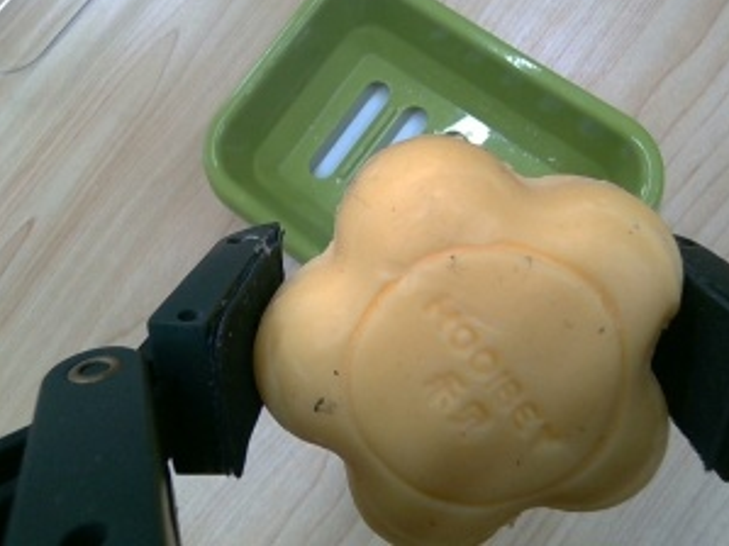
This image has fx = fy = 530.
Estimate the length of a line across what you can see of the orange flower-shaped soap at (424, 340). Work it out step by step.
Real span ≈ 5.3 cm
Endpoints: (262, 322), (650, 365)
Apparent span = sqrt((650 - 262)^2 + (365 - 322)^2) = 390 px
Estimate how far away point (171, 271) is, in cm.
20.2
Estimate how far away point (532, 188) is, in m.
0.069
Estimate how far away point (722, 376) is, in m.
0.070
